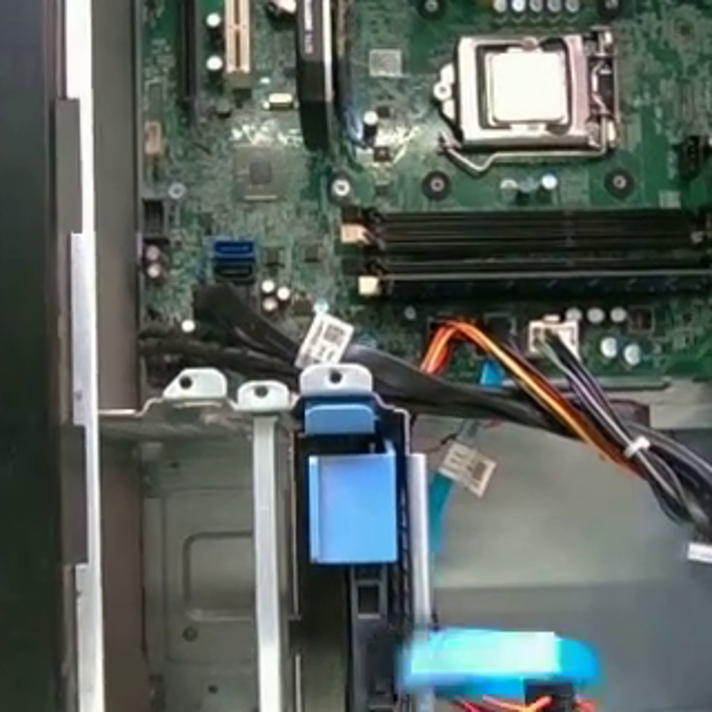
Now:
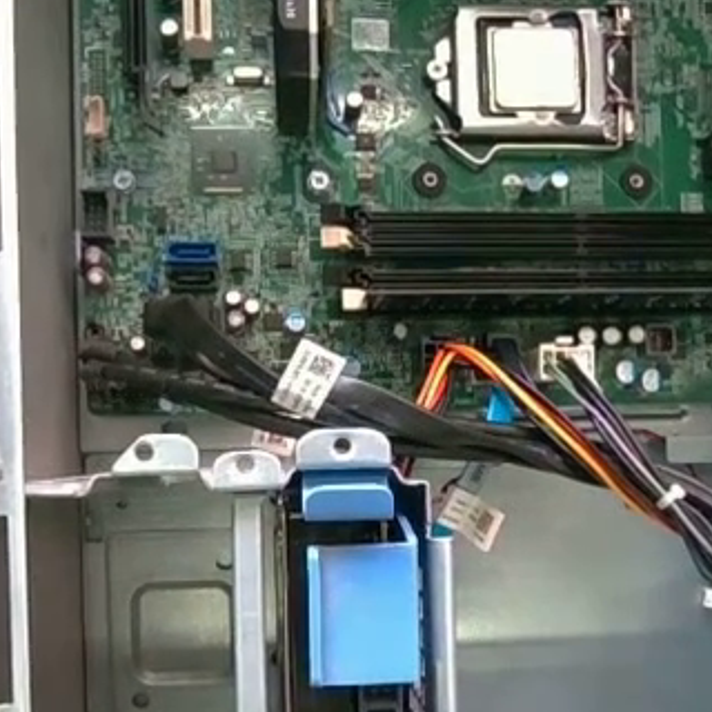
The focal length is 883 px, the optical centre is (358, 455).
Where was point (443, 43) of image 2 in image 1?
[448, 68]
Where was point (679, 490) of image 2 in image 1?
[644, 441]
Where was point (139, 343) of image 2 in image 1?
[189, 326]
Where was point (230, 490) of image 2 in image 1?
[249, 412]
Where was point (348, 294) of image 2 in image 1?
[363, 281]
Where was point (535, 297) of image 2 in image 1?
[525, 281]
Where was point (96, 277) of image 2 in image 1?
[154, 271]
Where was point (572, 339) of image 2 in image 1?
[559, 317]
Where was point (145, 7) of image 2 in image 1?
[195, 47]
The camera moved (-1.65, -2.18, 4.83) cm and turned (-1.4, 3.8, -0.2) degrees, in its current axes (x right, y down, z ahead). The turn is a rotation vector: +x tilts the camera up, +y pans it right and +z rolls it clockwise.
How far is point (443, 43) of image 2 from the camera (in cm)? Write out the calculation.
Same point in image 1: (448, 68)
Lens distortion: small
Corrected for the turn = (448, 68) rotated by (1.4, -3.8, 0.2) degrees = (391, 44)
Shift in x = 391 - 443 = -52 px
Pixels from centre = 391 - 358 = 33 px
Depth = (focal length * move right - pixels from centre * move ahead) / shift = (883 * (-1.65) - 33 * 4.83) / (-52) = (-1456.95 - 159.39) / (-52) = -1616.34 / (-52) = 31.1 cm
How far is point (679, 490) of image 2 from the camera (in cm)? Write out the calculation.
Same point in image 1: (644, 441)
Lens distortion: small
Corrected for the turn = (644, 441) rotated by (1.4, -3.8, 0.2) degrees = (581, 421)
Shift in x = 581 - 679 = -98 px
Pixels from centre = 581 - 358 = 223 px
Depth = (focal length * move right - pixels from centre * move ahead) / shift = (883 * (-1.65) - 223 * 4.83) / (-98) = (-1456.95 - 1077.09) / (-98) = -2534.04 / (-98) = 25.9 cm
